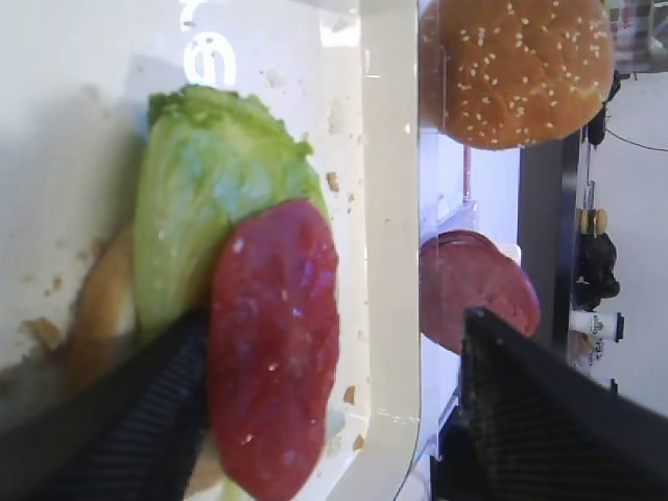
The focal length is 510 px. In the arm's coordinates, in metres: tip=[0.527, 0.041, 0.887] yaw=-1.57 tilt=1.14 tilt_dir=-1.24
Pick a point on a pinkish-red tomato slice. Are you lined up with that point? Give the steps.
Pinkish-red tomato slice: at (277, 346)
Spot straight below the gripper: (294, 337)
Gap right in the image ~ -0.006 m
Gap up in the image ~ 0.000 m
Image right, in the arm's axes = (cos(yaw), sin(yaw)) = (cos(-1.57), sin(-1.57)) = (0.001, -1.000)
Image up, in the arm's axes = (-sin(yaw), cos(yaw)) = (1.000, 0.001)
Move = gap right * image right + gap up * image up = -0.006 * (0.001, -1.000) + 0.000 * (1.000, 0.001) = (0.000, 0.006) m
New position = tip + move = (0.527, 0.041) + (0.000, 0.006) = (0.527, 0.047) m
Distance to move = sqrt(0.000**2 + 0.006**2) = 0.006 m
Lined up (within 0.02 m)? 0.006 < 0.02, so yes
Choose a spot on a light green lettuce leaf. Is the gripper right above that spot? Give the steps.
Light green lettuce leaf: at (210, 199)
Spot straight below the gripper: (294, 337)
Gap right in the image ~ -0.018 m
Gap up in the image ~ 0.034 m
Image right, in the arm's axes = (cos(yaw), sin(yaw)) = (cos(-1.57), sin(-1.57)) = (0.001, -1.000)
Image up, in the arm's axes = (-sin(yaw), cos(yaw)) = (1.000, 0.001)
Move = gap right * image right + gap up * image up = -0.018 * (0.001, -1.000) + 0.034 * (1.000, 0.001) = (0.034, 0.018) m
New position = tip + move = (0.527, 0.041) + (0.034, 0.018) = (0.561, 0.059) m
Distance to move = sqrt(0.034**2 + 0.018**2) = 0.038 m
Lined up (within 0.02 m)? 0.038 >= 0.02, so no
